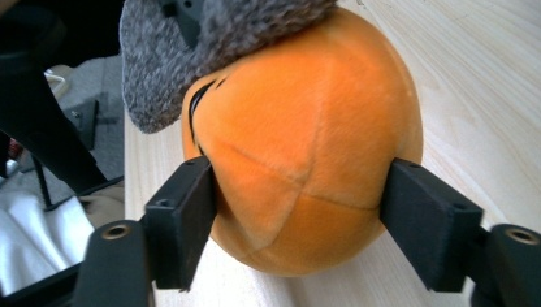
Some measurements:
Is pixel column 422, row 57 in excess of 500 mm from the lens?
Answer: No
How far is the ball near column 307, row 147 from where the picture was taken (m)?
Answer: 0.094 m.
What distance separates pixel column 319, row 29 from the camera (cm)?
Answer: It's about 9.0 cm away.
